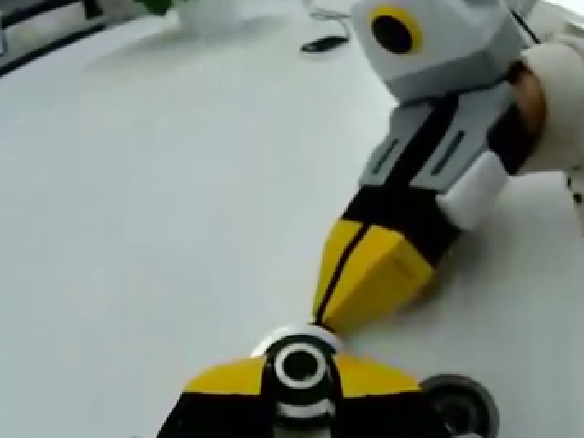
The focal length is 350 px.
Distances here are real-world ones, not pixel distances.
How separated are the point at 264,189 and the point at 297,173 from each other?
30mm

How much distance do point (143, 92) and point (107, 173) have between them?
190 millimetres

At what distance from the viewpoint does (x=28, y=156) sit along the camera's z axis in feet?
0.963

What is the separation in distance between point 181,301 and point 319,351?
0.083m

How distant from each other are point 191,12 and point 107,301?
0.639 metres

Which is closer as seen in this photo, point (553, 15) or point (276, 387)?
point (276, 387)

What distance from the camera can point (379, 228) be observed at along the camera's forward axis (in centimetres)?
14.0

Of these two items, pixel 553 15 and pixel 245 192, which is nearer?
pixel 245 192

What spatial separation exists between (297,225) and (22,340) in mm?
180

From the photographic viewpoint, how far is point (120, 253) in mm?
196

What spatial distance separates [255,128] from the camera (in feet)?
1.014

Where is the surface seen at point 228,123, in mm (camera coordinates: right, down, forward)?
(-60, -90, 319)

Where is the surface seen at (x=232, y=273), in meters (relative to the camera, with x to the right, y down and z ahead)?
(-0.032, 0.029, 0.185)

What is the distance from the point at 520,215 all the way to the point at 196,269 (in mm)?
220

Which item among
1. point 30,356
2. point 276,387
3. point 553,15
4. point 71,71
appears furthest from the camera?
point 553,15

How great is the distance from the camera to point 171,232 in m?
0.210

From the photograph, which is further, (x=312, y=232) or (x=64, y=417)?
(x=312, y=232)

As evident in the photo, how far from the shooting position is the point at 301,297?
0.173 m

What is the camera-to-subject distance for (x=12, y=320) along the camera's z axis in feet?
0.496

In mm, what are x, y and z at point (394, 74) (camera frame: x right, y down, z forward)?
(51, -71, 158)

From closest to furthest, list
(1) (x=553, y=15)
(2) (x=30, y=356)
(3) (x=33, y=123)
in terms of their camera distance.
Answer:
(2) (x=30, y=356)
(3) (x=33, y=123)
(1) (x=553, y=15)

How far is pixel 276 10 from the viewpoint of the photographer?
91.1 cm

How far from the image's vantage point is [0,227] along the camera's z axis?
211 mm
